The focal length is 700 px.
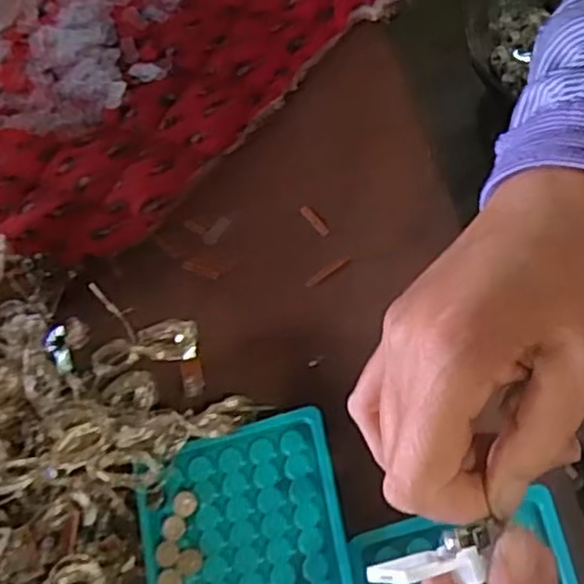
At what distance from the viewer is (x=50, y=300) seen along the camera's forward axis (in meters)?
0.421

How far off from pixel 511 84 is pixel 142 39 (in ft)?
2.561

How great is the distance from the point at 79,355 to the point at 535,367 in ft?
0.863

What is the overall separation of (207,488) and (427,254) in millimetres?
161

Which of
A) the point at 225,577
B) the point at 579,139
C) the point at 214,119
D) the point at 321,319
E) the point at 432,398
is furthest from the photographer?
the point at 214,119

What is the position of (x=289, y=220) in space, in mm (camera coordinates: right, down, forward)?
(2, -40, 395)

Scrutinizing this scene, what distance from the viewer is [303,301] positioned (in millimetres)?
380

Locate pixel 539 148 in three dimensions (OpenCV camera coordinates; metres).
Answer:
(0.090, -0.053, 0.240)

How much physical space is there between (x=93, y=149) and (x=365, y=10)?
0.179 m

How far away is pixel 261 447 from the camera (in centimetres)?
35.2

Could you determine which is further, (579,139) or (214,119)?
(214,119)

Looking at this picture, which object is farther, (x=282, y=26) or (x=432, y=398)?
(x=282, y=26)

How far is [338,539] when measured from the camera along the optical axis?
32.6cm

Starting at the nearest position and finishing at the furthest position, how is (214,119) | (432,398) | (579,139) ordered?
1. (432,398)
2. (579,139)
3. (214,119)

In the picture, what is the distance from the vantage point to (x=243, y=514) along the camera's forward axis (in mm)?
347

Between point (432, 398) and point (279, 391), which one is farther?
point (279, 391)

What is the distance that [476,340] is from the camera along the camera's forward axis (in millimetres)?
207

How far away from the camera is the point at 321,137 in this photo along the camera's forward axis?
403 mm

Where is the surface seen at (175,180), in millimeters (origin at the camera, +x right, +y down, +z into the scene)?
(-61, -64, 414)

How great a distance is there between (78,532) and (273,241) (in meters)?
0.168

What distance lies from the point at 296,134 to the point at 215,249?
8.0 cm

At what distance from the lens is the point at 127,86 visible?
0.446 metres

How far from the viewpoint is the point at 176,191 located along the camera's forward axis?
1.353 feet
